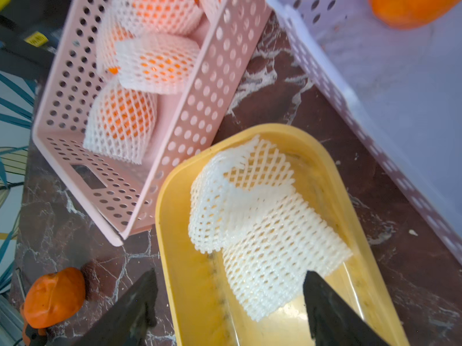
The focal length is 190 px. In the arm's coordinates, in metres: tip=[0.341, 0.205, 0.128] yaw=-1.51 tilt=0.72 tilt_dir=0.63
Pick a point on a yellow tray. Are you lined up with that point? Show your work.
Yellow tray: pixel (210, 319)
Going straight down, the gripper lands at: (269, 245)
Error right in the picture: about -0.067 m
Error up in the picture: about -0.080 m
Picture right, in the arm's axes = (cos(yaw), sin(yaw)) = (cos(-1.51), sin(-1.51)) = (0.061, -0.998)
Picture up, in the arm's axes = (-sin(yaw), cos(yaw)) = (0.998, 0.061)
Move = error right * picture right + error up * picture up = -0.067 * (0.061, -0.998) + (-0.080) * (0.998, 0.061) = (-0.084, 0.062) m
Goal = tip + move = (0.341, 0.205) + (-0.084, 0.062) = (0.257, 0.267) m
Distance to move = sqrt((-0.084)^2 + 0.062^2) = 0.104 m
Lined up (within 0.02 m)? 0.104 >= 0.02, so no
